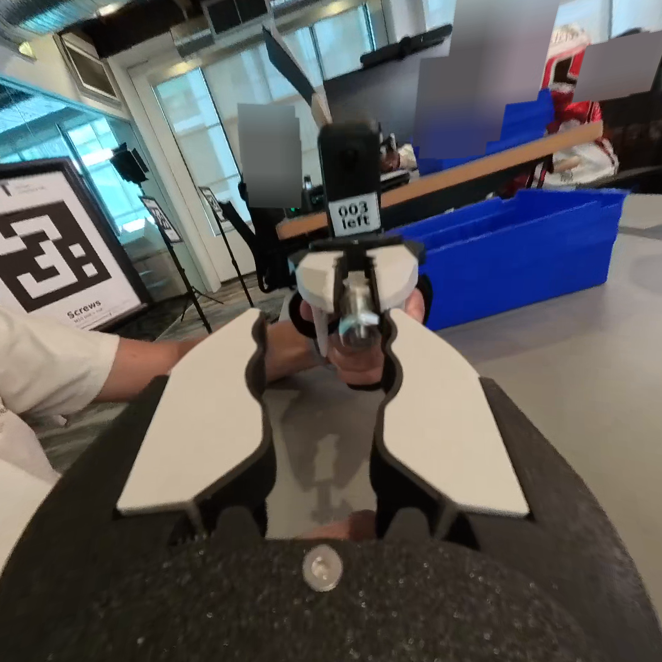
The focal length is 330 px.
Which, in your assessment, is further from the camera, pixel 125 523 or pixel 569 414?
pixel 569 414

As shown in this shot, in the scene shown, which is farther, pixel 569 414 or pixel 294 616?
pixel 569 414

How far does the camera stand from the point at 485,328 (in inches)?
15.59

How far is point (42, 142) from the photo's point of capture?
382.7 cm

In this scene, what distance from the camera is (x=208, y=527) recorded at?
6.5 cm

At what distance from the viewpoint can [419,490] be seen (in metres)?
0.07

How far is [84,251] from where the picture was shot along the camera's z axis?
617 millimetres

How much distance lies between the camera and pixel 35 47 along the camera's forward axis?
2984 millimetres

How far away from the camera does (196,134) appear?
465.9 centimetres

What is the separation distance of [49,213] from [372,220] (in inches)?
24.03

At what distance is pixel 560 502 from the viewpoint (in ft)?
0.20

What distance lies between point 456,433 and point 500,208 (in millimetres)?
585

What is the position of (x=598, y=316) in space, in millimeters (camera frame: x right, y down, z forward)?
(280, -16, 354)

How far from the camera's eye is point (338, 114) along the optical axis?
3501mm

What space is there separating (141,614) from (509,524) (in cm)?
5.9

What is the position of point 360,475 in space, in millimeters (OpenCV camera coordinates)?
(23, 112, 256)

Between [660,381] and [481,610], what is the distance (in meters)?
0.31

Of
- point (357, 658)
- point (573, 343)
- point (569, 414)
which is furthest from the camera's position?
point (573, 343)

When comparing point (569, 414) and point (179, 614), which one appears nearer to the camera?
point (179, 614)

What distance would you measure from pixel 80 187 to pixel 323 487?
0.70 meters

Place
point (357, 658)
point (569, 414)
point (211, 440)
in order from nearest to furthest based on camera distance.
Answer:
point (357, 658) → point (211, 440) → point (569, 414)

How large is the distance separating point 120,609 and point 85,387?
1.551ft

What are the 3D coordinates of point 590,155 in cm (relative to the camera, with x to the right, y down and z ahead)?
(91.7, -61.9, 120.3)
